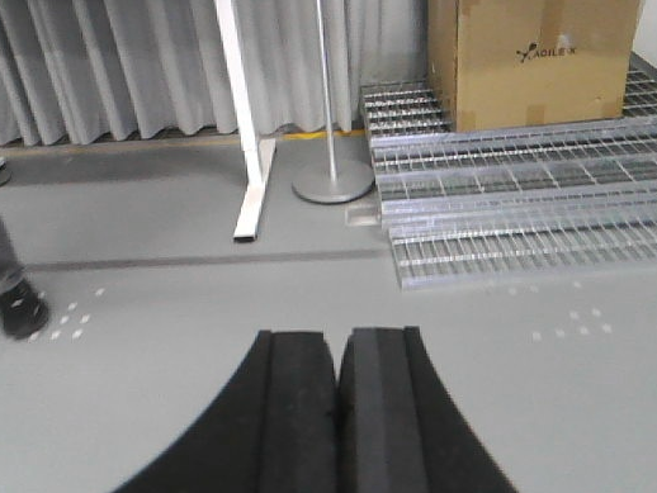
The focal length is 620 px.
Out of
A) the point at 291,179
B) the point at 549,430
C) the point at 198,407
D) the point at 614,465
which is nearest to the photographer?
the point at 614,465

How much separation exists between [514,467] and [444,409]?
3.694 feet

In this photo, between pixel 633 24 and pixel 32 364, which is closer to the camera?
pixel 32 364

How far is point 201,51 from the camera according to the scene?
2.22 m

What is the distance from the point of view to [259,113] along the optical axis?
2329 mm

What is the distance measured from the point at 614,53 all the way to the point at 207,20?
1.32 metres

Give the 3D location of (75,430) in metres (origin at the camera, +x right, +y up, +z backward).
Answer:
(-0.506, -0.367, -1.289)

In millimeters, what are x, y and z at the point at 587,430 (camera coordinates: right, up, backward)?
(482, -341, -1183)

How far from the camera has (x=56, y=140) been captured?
242.3 cm

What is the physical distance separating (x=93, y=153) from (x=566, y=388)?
1895 millimetres

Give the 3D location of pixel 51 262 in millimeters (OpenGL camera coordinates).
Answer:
(-787, -46, -1803)

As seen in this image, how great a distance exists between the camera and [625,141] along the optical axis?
1.78 metres

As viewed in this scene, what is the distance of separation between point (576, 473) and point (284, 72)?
66.59 inches

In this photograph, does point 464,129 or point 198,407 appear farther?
point 464,129

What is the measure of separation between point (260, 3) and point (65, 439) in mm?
1541

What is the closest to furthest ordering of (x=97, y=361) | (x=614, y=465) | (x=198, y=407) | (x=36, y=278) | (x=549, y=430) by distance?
(x=614, y=465), (x=549, y=430), (x=198, y=407), (x=97, y=361), (x=36, y=278)

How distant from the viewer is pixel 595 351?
1.34m

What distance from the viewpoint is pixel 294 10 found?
2139mm

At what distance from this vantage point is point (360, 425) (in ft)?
0.34

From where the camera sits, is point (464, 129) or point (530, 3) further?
point (464, 129)

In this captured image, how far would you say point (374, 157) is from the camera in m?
1.84

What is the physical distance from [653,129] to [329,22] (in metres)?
1.09

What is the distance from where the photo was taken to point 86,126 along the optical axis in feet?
7.82
